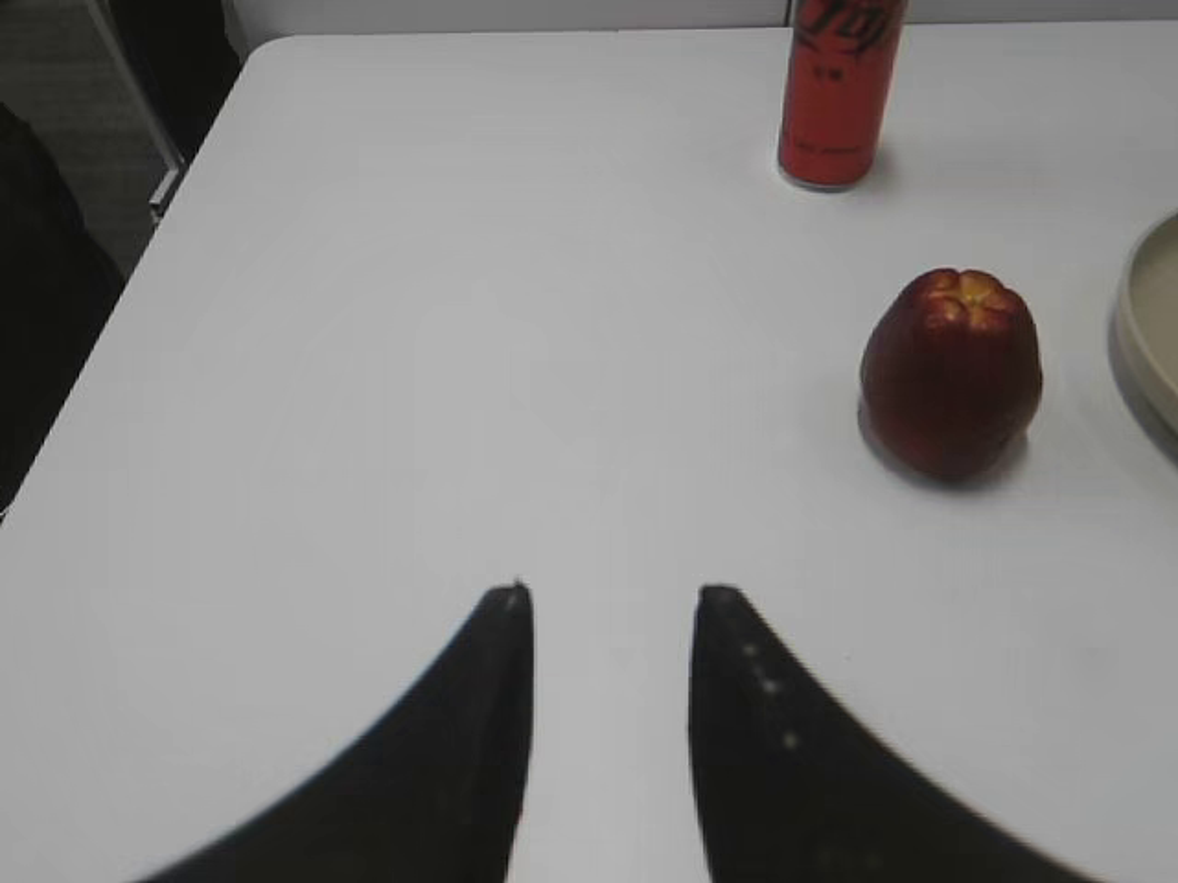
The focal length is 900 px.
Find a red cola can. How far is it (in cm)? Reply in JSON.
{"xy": [842, 89], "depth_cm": 46.6}
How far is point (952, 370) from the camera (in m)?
0.34
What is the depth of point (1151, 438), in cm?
39.9
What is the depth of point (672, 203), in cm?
50.7
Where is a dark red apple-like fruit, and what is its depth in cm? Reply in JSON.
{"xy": [952, 374], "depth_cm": 34.4}
